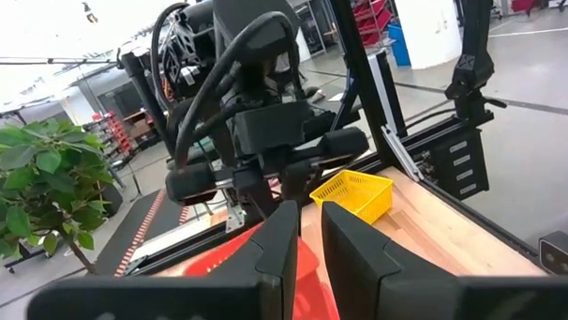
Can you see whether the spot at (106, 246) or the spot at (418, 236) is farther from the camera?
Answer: spot at (106, 246)
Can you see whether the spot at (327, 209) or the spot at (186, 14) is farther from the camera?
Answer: spot at (186, 14)
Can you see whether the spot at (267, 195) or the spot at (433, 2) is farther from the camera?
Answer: spot at (433, 2)
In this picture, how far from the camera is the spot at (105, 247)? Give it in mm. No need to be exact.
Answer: 3096
